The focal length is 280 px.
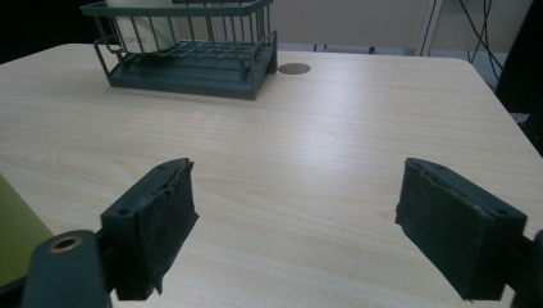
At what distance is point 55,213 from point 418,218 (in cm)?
24.1

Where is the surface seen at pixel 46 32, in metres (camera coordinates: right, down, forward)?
(-0.965, -0.527, 1.189)

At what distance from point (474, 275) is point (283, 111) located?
267 millimetres

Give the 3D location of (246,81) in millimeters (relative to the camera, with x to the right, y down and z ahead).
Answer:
(-30, -92, 347)

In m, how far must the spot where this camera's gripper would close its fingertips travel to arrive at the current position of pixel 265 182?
0.116

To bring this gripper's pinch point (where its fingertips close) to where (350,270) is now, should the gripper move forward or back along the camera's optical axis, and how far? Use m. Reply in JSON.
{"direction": "forward", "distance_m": 0.052}

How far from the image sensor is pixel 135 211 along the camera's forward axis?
6.4cm

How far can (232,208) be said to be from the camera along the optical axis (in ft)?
0.675

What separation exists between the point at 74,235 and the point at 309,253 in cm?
13.8

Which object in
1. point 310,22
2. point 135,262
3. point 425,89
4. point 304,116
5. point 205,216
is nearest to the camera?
point 135,262

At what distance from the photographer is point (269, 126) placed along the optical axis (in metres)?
0.296

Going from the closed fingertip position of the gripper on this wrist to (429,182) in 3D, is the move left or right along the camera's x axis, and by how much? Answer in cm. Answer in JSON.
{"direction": "right", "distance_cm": 3.8}

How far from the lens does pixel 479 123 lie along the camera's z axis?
28.6 cm

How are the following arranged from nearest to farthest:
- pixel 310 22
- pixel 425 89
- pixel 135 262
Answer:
pixel 135 262 → pixel 425 89 → pixel 310 22

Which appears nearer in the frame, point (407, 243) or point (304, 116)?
point (407, 243)

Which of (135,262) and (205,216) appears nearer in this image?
(135,262)

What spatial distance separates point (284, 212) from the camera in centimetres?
20.1

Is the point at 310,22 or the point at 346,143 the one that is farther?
the point at 310,22

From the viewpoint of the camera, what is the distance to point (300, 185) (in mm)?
223

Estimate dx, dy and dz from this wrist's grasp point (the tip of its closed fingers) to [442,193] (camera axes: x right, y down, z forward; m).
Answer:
(0.039, 0.002, -0.036)

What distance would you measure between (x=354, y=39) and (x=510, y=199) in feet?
4.791

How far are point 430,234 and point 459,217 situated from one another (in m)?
0.013

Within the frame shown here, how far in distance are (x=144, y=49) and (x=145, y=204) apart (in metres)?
0.360

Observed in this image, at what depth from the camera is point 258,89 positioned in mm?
356

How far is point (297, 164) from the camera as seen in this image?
9.56 inches

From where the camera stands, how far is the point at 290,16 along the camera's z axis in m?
1.499

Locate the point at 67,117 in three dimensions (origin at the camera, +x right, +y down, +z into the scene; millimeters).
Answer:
(-242, -45, 329)
